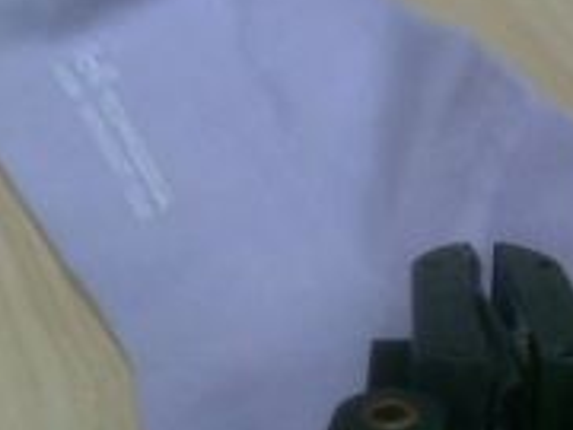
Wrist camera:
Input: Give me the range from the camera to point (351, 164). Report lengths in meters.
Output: 0.114 m.
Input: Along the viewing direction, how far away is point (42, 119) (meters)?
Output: 0.147 m.
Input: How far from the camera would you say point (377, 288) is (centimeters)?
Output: 10.1 cm.
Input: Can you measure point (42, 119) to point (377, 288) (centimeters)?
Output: 8.1 cm.
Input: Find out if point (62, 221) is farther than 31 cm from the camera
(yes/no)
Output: No.
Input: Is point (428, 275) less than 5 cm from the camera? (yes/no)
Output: No.
